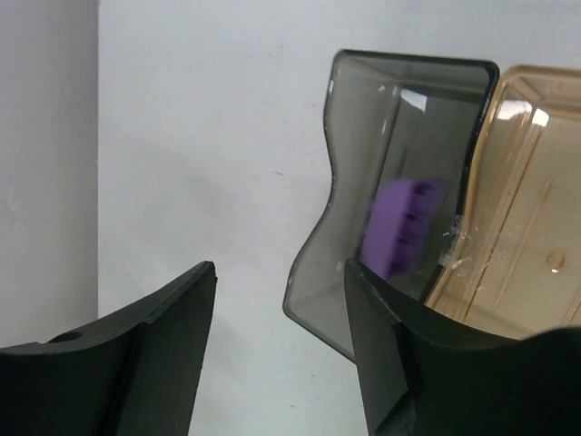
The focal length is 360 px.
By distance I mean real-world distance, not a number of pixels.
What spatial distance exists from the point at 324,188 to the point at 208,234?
0.167 m

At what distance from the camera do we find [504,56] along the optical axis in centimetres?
18.6

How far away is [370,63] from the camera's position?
0.177m

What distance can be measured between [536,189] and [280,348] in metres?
0.246

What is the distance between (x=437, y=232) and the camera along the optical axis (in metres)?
0.221

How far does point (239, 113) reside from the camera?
13.03 inches

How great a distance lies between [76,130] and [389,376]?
683 mm

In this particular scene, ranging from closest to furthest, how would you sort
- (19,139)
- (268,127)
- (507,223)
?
1. (507,223)
2. (268,127)
3. (19,139)

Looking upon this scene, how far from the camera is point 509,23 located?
0.600 ft

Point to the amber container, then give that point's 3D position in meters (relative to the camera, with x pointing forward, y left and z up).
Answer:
[522, 209], at (0.189, -0.122, 0.006)

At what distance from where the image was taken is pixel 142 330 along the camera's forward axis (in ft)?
0.260

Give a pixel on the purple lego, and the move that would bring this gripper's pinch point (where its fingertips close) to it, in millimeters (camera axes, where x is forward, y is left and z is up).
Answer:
[404, 227], offset (69, -73, 15)

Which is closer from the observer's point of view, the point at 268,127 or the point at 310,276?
the point at 310,276

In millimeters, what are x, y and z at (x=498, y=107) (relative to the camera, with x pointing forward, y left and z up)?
(136, -79, 43)

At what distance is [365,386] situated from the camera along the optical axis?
0.352 ft

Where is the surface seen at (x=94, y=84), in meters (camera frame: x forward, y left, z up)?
(0.603, 0.335, 0.230)

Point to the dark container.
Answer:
[363,136]

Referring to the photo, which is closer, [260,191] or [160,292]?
[160,292]

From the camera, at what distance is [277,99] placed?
297 millimetres

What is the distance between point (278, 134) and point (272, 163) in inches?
0.99
